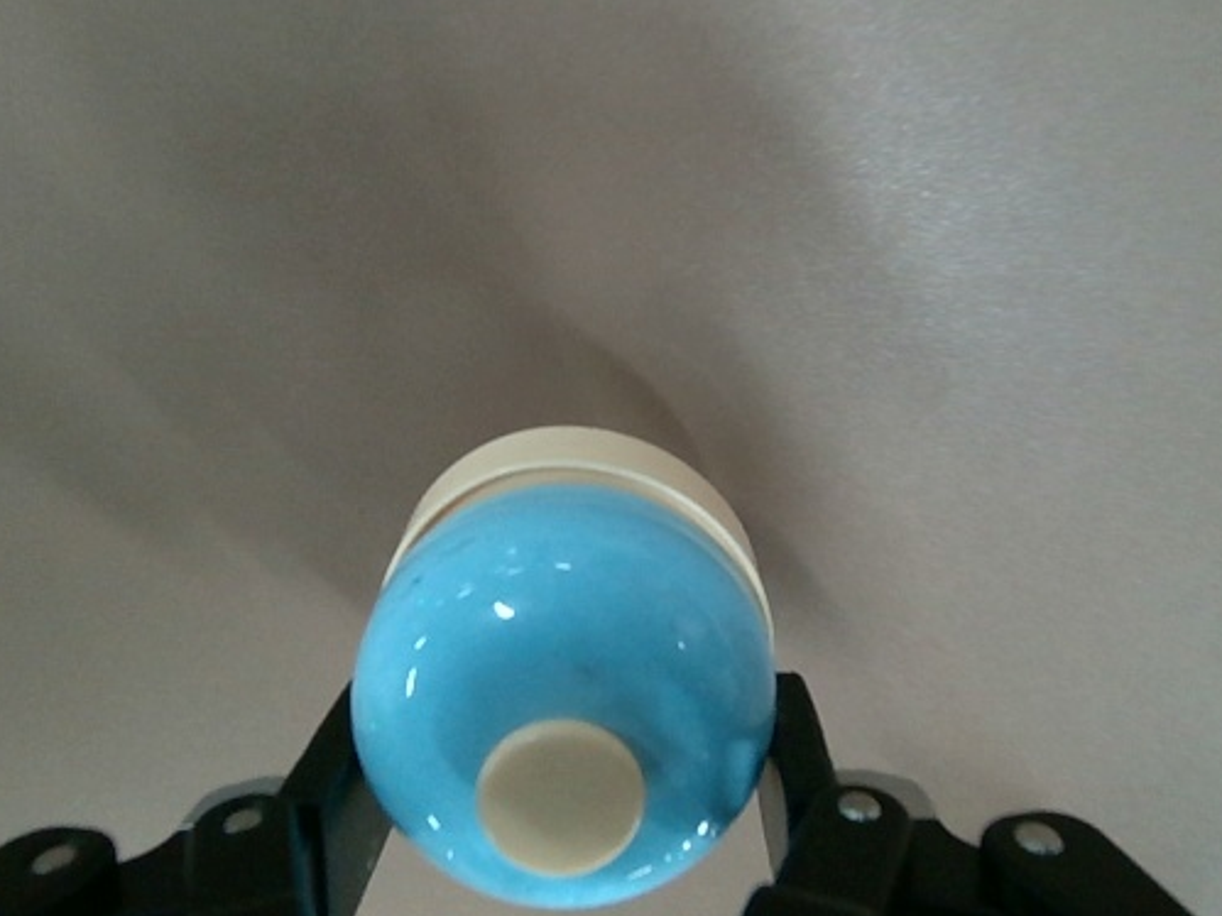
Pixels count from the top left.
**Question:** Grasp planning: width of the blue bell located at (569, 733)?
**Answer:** 2.1in or so.

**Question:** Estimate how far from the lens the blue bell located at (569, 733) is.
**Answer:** Its depth is about 4.4in.

